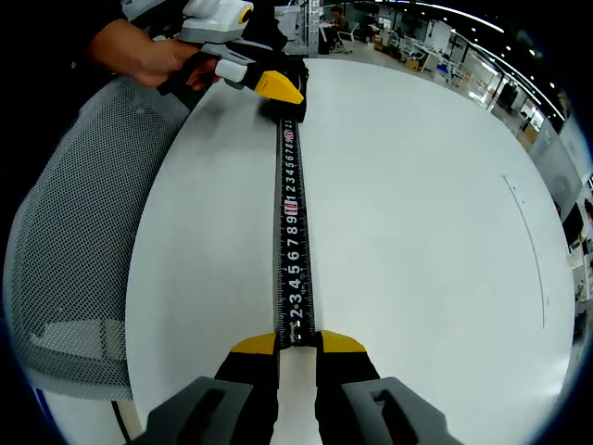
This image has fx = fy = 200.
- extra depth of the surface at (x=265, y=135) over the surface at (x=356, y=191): 3cm.
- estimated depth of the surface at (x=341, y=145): 19cm.
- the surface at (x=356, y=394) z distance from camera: 5cm.
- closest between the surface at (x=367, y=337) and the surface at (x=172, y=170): The surface at (x=367, y=337).
